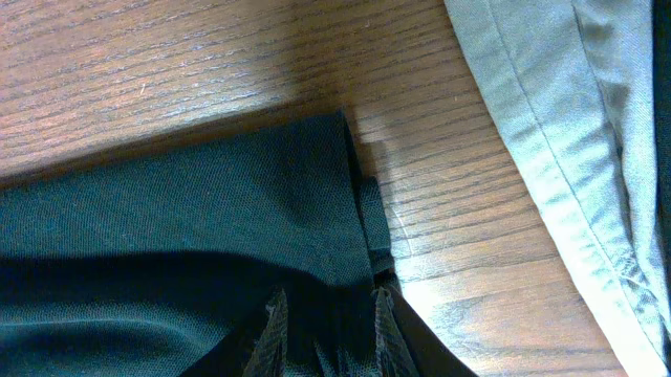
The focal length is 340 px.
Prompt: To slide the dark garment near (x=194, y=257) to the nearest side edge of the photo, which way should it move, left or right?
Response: left

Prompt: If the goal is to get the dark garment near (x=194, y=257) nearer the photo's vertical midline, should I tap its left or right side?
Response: left

